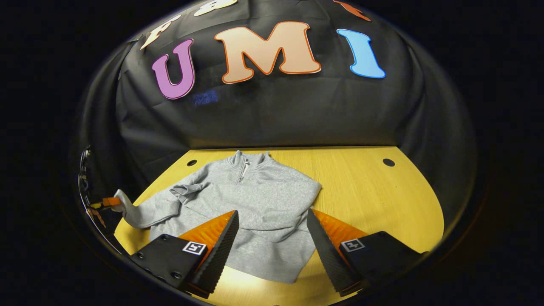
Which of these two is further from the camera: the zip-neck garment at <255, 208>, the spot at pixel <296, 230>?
The zip-neck garment at <255, 208>.
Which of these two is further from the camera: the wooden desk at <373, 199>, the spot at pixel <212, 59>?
The spot at pixel <212, 59>.
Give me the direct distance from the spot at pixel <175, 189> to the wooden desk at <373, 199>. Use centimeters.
59.6 cm.
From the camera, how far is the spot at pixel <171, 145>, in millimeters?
646 mm.
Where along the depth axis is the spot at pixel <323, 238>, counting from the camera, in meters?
0.087 m.
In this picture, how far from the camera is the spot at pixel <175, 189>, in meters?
0.341 m.
